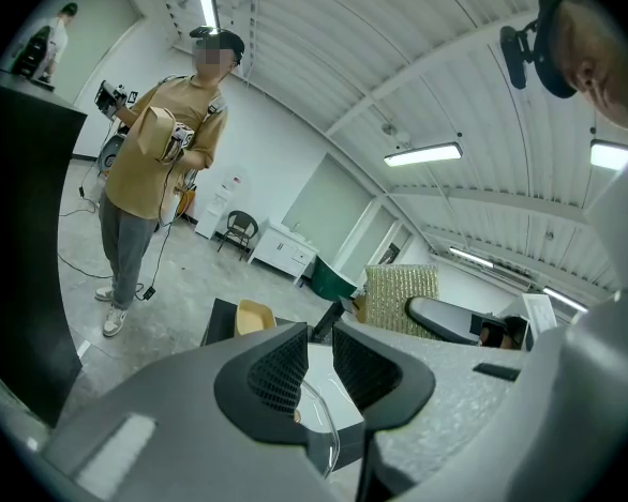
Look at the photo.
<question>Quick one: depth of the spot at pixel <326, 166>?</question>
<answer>Close to 3.01 m.</answer>
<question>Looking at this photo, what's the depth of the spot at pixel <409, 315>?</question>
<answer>Maybe 0.15 m.</answer>
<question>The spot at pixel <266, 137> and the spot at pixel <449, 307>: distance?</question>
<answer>Roughly 3.30 m in a straight line.</answer>
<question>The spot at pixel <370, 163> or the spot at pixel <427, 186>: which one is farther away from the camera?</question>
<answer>The spot at pixel <370, 163>.</answer>
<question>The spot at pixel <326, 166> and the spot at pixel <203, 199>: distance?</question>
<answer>The distance is about 2.42 m.</answer>
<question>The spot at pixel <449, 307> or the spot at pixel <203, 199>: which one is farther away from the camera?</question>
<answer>The spot at pixel <203, 199> is the farther one.</answer>
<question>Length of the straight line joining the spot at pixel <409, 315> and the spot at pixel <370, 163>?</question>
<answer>I get 3.59 m.</answer>
